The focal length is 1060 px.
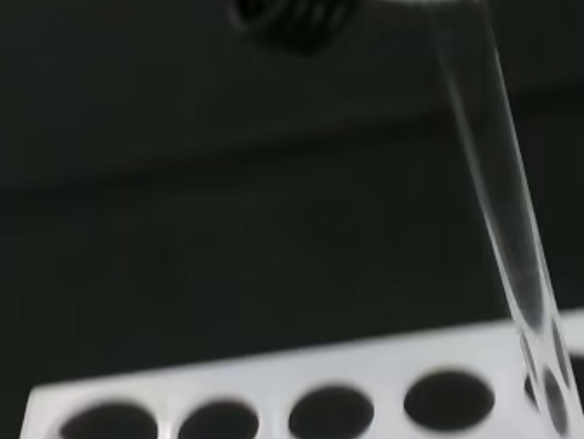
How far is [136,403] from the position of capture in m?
0.272

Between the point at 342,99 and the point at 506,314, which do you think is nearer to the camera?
the point at 506,314

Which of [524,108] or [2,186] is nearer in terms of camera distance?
[524,108]

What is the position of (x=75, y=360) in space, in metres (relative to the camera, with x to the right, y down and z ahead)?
(-0.085, 0.055, 0.410)

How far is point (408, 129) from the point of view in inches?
18.58

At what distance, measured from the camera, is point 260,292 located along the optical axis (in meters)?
0.416

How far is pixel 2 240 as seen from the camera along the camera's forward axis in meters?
0.474

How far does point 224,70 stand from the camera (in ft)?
1.764

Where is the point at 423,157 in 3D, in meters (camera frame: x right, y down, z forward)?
(0.056, -0.027, 0.456)

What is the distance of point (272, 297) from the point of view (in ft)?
1.354

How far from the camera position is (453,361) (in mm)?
259

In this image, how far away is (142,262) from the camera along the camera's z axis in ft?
1.456

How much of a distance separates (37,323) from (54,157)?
0.368ft

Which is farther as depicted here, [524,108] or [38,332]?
[524,108]

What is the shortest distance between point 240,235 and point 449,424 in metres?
0.200

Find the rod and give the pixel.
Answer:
[520,271]

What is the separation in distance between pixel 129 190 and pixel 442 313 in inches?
6.56

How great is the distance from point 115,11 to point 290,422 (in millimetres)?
397
